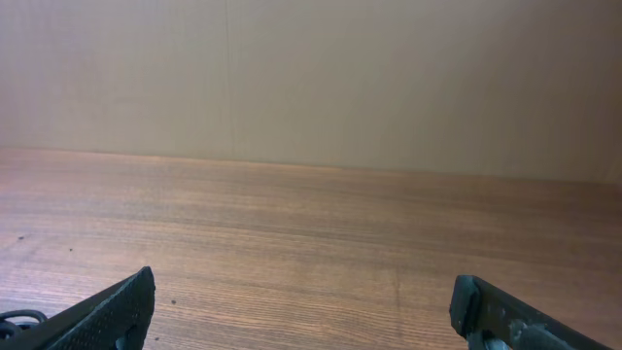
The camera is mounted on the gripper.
So how far away from us is the point at (71, 94) in this picture?
(A) 107 cm
(B) 38 cm
(C) 179 cm
(D) 64 cm
(D)

Estimate how far from the lens the point at (16, 243) is.
(A) 40 cm
(B) 174 cm
(C) 84 cm
(D) 19 cm
(A)

i need the depth for the point at (270, 298)
(A) 273 cm
(B) 33 cm
(C) 135 cm
(D) 67 cm
(B)

Distance of the point at (168, 162) from the lens?
(A) 125 cm
(B) 64 cm
(B)

Tell me the distance from the camera to the point at (562, 237).
(A) 64 cm
(B) 43 cm
(B)

Along the viewing direction, how far away is the point at (552, 250)?
(A) 40 cm
(B) 25 cm
(A)

Depth estimate for the point at (374, 273), please.
(A) 36 cm
(B) 69 cm
(A)

